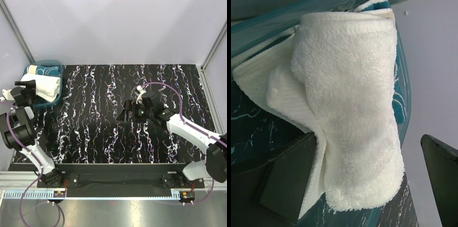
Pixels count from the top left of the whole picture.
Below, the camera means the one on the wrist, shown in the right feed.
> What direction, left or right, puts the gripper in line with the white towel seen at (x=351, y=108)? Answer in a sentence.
With respect to the fingers, the white towel seen at (x=351, y=108) is located on the left.
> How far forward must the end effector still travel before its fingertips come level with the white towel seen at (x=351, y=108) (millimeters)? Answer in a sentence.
Only counting the approach direction, the white towel seen at (x=351, y=108) is forward of the fingertip plane by 16 mm.
